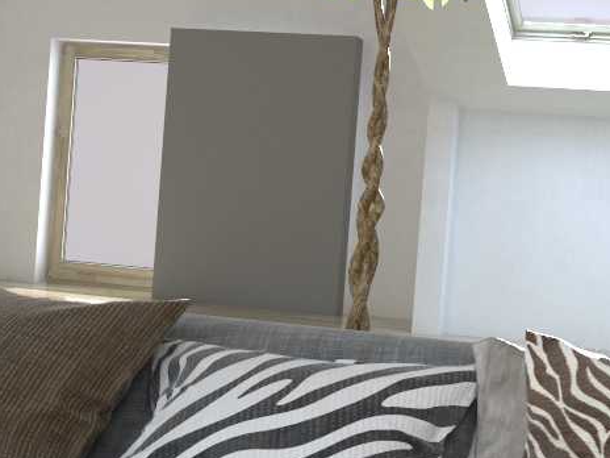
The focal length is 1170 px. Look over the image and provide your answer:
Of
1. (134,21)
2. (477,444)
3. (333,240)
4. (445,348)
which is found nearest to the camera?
(477,444)

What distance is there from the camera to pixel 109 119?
10.7 metres

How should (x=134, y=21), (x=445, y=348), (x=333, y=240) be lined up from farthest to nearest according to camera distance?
(x=134, y=21) > (x=333, y=240) > (x=445, y=348)

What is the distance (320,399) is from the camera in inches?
66.5

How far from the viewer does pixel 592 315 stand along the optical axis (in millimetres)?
8193

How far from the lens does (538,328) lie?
8323 mm

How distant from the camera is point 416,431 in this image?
1.68 m

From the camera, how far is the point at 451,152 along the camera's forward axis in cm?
838

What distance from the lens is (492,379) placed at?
1745mm

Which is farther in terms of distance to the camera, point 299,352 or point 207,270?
point 207,270

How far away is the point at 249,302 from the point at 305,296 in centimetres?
49

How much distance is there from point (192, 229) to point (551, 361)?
27.4 ft

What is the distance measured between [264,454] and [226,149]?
817cm

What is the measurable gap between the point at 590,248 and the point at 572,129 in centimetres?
86

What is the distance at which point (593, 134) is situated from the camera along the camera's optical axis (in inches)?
323

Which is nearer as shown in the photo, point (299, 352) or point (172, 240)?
point (299, 352)

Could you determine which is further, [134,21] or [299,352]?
[134,21]

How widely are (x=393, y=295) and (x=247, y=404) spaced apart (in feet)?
26.0

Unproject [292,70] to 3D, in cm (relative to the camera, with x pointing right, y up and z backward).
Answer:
(-9, 128, -953)

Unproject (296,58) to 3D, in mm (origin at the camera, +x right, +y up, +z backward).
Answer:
(-61, 1375, -9518)

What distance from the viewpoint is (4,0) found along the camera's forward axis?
35.3 ft

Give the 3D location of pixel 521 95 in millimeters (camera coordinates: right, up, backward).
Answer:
(1520, 942, -8110)

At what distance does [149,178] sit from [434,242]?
125 inches
